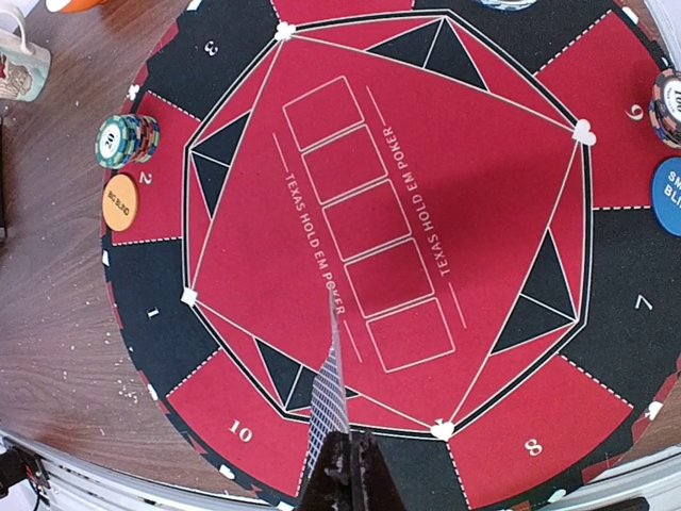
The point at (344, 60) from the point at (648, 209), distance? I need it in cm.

21.5 centimetres

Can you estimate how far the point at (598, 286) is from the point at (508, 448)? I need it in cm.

11.8 centimetres

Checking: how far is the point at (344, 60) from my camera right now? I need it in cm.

21.1 centimetres

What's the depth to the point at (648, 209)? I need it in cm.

16.5 centimetres

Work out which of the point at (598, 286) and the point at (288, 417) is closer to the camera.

The point at (598, 286)

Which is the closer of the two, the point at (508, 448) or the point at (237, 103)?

The point at (508, 448)

